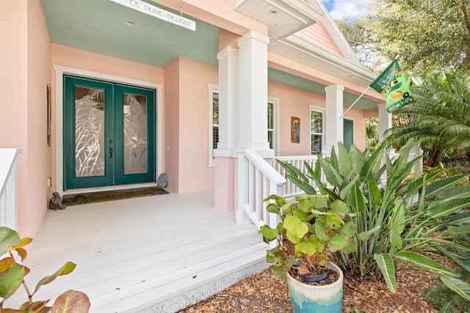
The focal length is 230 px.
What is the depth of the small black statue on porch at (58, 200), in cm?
341.8
